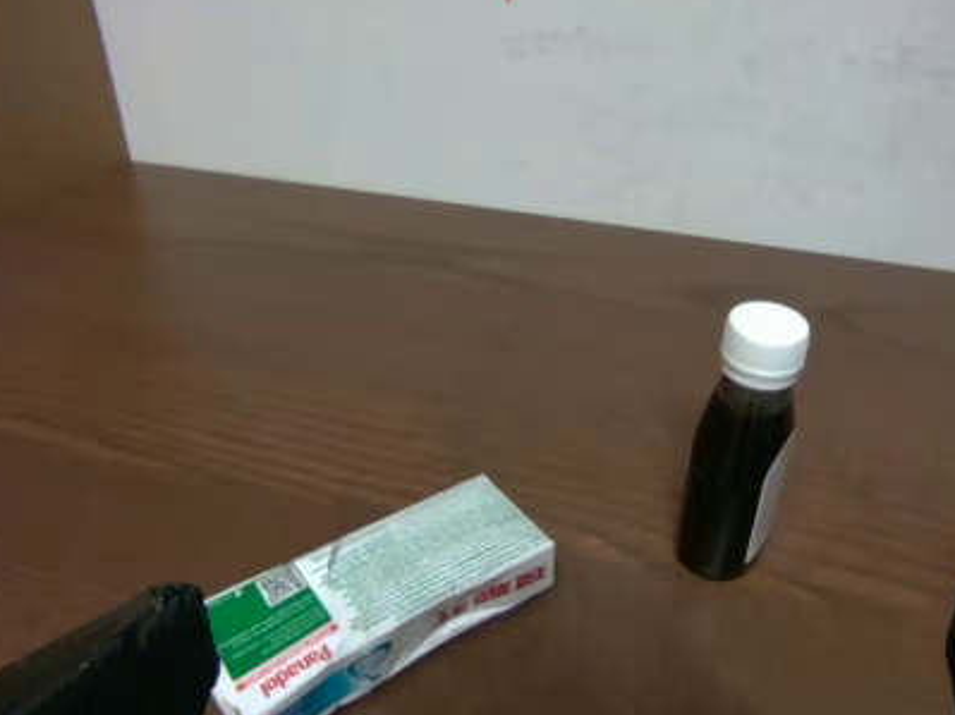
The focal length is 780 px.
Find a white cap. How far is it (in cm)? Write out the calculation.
Position in the image: (764, 343)
Endpoints: (721, 345), (807, 345)
Size in the image = 807 - 721 = 86 px
Real size ~ 2.9 cm
Depth = focal length * real size / size in the image = 780 * 2.9 / 86 = 26.3 cm
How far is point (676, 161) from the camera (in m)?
0.584
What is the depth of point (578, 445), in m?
0.390
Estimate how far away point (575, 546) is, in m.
0.331
